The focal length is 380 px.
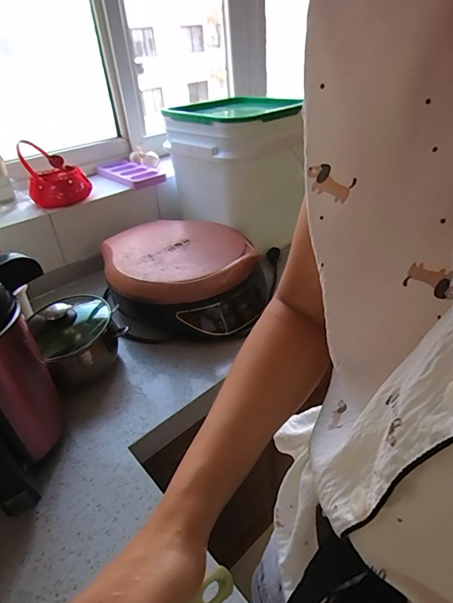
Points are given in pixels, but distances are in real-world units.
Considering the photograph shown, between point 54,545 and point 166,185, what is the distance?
33.51 inches

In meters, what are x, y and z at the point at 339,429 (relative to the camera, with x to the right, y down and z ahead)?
(0.084, 0.094, 0.286)

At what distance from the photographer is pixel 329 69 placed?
0.624ft

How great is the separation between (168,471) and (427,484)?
2.163 ft

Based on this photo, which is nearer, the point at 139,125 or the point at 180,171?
the point at 180,171

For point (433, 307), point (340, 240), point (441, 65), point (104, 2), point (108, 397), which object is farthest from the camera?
point (104, 2)

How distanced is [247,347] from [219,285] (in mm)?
354

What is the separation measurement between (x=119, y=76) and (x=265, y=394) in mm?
1154

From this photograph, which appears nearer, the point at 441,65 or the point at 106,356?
the point at 441,65

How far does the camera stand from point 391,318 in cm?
22.2

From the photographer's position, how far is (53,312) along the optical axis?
65.2cm

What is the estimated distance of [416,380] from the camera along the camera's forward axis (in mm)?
182

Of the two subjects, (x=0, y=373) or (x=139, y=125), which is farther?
(x=139, y=125)

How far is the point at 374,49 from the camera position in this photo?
0.585ft

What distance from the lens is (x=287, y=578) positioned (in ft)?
1.311

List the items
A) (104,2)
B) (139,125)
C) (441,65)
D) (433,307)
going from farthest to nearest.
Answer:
(139,125), (104,2), (433,307), (441,65)

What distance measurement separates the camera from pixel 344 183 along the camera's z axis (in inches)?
8.64

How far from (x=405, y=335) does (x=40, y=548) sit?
19.61 inches

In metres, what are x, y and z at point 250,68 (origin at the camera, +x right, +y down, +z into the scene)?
(0.093, -0.898, 1.441)

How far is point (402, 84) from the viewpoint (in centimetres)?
18.6

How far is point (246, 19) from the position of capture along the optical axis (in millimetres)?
1347

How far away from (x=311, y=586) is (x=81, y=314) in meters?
0.595

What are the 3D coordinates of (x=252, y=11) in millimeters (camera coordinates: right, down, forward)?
(92, -1055, 1351)
